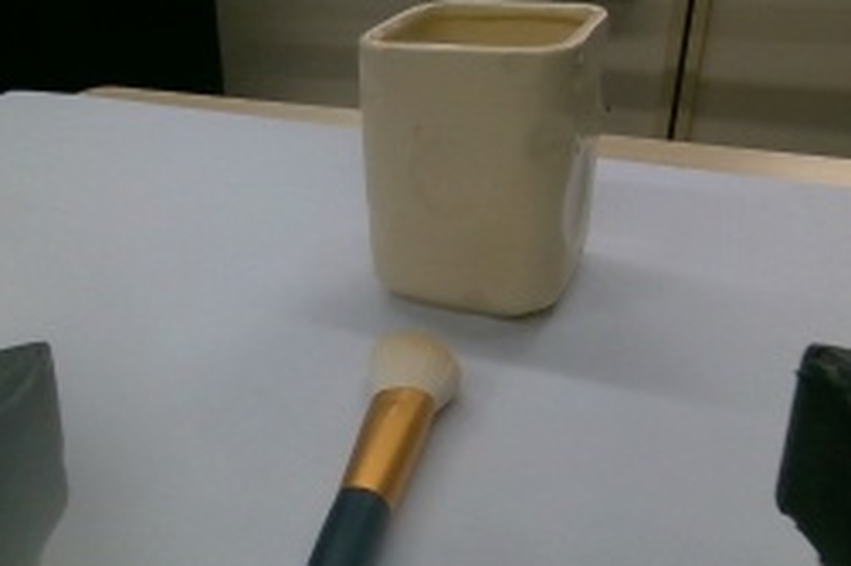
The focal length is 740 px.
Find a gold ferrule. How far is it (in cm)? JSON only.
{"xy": [398, 411], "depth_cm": 23.5}
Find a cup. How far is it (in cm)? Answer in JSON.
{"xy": [479, 72], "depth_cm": 24.7}
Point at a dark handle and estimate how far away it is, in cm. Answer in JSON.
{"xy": [340, 564], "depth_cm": 19.0}
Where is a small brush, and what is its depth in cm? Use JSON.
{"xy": [415, 364], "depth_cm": 25.0}
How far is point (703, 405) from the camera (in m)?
0.249
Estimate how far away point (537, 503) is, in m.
0.219
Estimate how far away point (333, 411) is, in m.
0.262
